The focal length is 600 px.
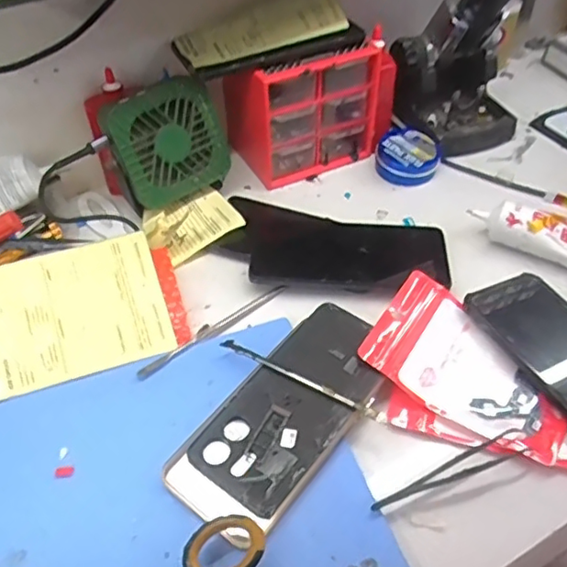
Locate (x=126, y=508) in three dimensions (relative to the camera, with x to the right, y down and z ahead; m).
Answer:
(-0.099, 0.141, 0.375)

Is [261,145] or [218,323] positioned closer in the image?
[218,323]

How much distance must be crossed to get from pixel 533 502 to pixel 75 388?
32.3 centimetres

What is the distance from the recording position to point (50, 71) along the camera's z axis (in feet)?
1.72

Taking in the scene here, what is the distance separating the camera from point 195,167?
56.1 cm

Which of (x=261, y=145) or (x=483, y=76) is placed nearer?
(x=261, y=145)

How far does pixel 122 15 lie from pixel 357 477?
43.8 cm

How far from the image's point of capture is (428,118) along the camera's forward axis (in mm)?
661

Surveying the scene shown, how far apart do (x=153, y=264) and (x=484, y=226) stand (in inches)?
11.72

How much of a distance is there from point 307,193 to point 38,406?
324mm

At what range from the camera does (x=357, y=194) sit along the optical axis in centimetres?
60.2

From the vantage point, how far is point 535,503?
38.2 centimetres

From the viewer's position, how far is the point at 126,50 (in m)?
0.55

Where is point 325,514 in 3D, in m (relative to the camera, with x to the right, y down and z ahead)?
(0.026, 0.145, 0.375)

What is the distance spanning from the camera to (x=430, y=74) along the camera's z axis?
0.65 metres

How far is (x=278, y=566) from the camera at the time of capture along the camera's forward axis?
35.1cm

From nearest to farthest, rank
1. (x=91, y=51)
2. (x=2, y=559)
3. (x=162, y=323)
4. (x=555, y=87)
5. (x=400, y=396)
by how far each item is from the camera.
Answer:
(x=2, y=559), (x=400, y=396), (x=162, y=323), (x=91, y=51), (x=555, y=87)

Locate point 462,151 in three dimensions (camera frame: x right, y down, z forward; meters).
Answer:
(0.189, -0.138, 0.628)

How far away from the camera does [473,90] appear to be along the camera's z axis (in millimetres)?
668

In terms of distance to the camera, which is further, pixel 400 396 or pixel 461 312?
pixel 461 312

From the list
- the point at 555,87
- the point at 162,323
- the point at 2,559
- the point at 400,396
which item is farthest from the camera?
the point at 555,87

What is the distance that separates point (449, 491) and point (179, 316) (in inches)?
9.30

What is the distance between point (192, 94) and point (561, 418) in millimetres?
400
